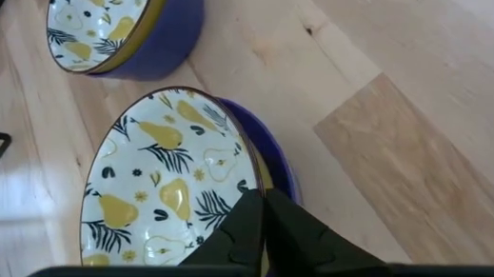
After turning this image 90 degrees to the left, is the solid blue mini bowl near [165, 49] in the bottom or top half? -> bottom
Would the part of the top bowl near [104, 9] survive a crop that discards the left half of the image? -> no
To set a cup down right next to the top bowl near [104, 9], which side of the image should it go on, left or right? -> left
